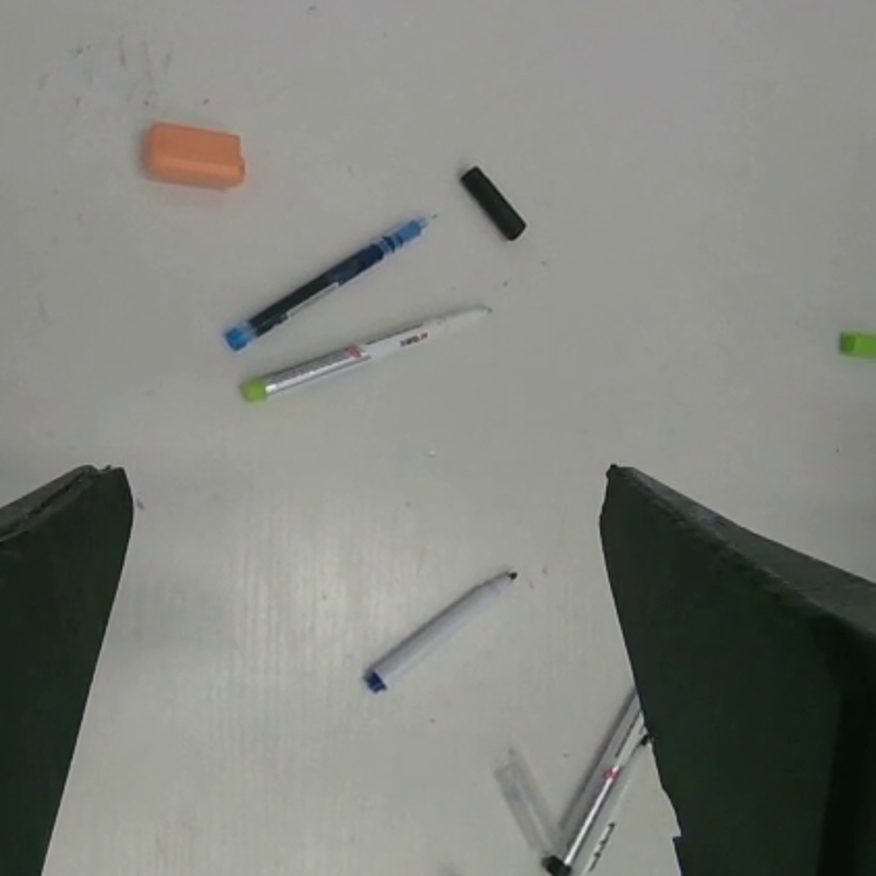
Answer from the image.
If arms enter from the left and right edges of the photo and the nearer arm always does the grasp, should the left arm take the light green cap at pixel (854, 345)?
no

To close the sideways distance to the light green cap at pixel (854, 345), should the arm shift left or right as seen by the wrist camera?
right

